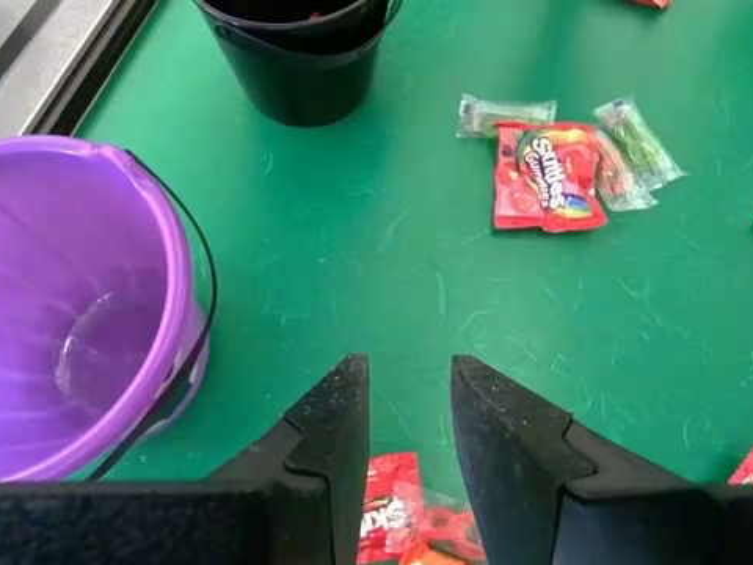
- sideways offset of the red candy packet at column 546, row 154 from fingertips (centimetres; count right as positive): 12.2
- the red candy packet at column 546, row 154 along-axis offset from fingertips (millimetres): 286
